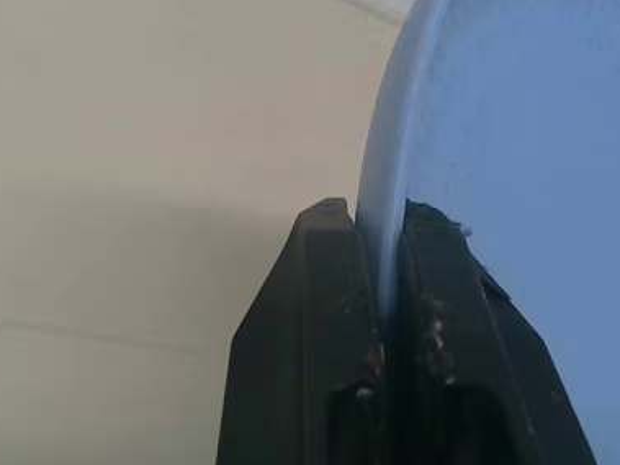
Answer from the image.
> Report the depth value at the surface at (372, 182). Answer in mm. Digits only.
87
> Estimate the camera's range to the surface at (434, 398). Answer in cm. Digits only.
6.5
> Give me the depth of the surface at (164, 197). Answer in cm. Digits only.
32.5
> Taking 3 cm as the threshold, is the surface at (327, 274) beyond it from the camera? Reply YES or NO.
YES
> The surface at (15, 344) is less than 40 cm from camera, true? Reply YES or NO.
YES
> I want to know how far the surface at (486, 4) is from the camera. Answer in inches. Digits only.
5.4
